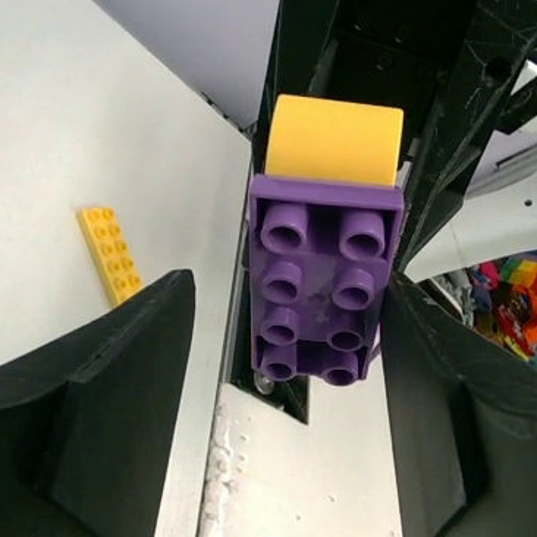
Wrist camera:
Scanning the image column by column from right to left, which do you reach first, the purple brick at (320,279) or the yellow brick at (109,253)?
the purple brick

To tow the purple brick at (320,279) farther from the yellow brick at (109,253), which way should the robot drag it, right or left?
right

